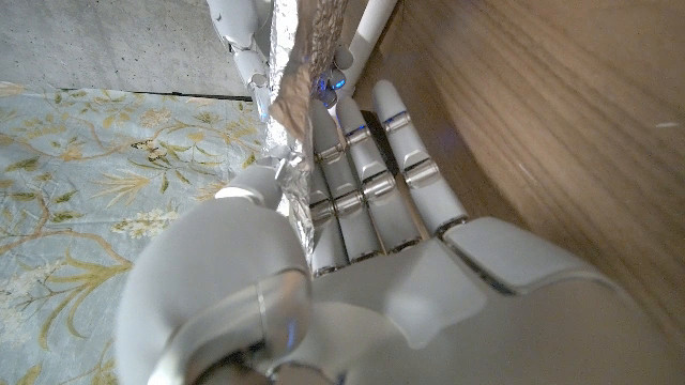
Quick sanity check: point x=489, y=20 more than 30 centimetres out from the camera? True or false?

False

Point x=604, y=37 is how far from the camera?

11.3 centimetres

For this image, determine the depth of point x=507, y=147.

15.3 centimetres

